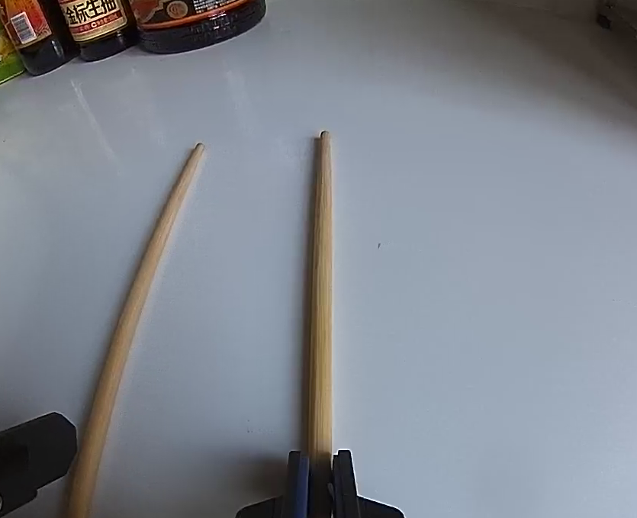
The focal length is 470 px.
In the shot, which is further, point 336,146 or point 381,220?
point 336,146

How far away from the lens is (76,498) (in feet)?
0.386

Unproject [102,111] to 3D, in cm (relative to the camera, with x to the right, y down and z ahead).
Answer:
(-13.9, -10.3, 27.7)

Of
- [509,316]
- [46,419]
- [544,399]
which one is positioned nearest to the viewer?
[46,419]

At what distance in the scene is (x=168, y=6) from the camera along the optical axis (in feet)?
0.944

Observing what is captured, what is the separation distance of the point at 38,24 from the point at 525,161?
0.397 meters

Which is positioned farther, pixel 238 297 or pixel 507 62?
pixel 507 62

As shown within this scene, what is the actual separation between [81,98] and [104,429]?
0.265 metres

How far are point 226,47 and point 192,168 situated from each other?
0.150 metres

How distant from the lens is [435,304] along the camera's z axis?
0.504 ft

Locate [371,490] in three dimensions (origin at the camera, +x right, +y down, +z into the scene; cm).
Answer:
(1.5, 6.3, 11.6)

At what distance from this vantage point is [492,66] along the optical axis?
0.854 feet

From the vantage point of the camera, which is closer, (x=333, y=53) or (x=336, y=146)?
(x=336, y=146)

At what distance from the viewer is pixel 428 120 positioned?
22.4 cm

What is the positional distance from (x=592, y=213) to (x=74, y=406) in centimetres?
21.6

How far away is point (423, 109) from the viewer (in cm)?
23.0

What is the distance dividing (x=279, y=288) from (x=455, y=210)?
0.249ft

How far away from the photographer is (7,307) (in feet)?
0.579

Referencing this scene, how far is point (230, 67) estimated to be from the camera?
28.6cm

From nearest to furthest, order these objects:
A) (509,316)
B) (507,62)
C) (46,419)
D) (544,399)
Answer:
(46,419), (544,399), (509,316), (507,62)

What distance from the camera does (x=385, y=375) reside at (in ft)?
0.454

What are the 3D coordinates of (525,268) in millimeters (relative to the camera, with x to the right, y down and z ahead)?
(75, 1, 160)

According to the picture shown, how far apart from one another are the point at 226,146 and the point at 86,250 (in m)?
0.083
